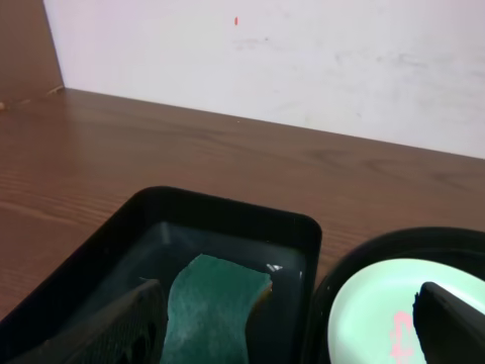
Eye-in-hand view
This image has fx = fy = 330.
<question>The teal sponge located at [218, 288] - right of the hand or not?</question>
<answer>No.</answer>
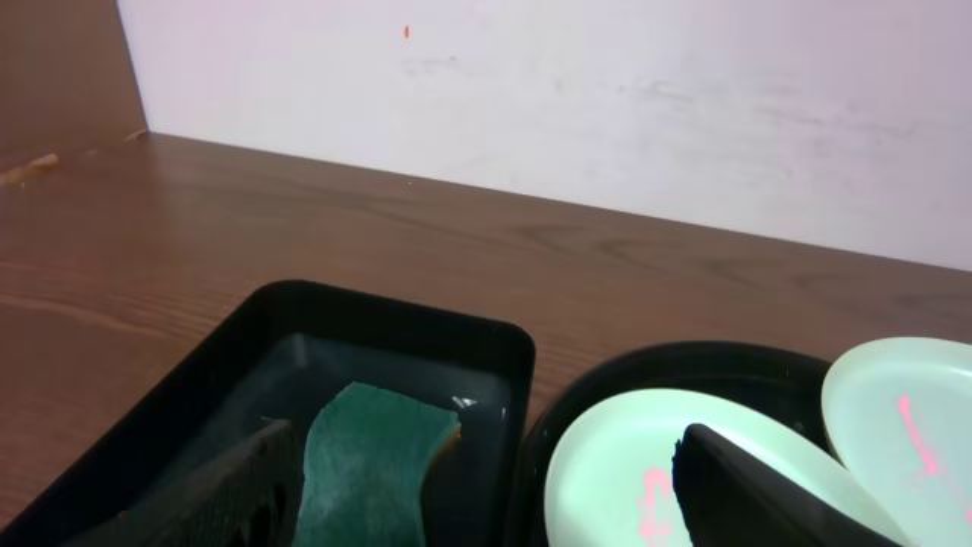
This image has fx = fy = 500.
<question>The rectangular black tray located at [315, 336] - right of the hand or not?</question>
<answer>No.</answer>
